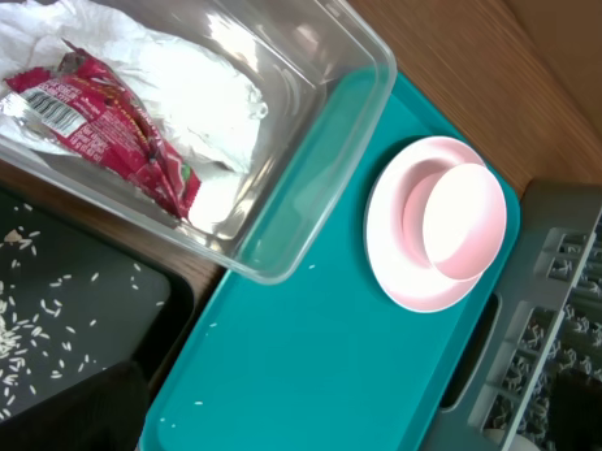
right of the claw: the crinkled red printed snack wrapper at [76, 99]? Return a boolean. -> False
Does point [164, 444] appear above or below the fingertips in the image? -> Below
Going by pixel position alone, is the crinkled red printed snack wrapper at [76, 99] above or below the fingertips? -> Above
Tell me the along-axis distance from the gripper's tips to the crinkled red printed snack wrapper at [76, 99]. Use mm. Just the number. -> 180
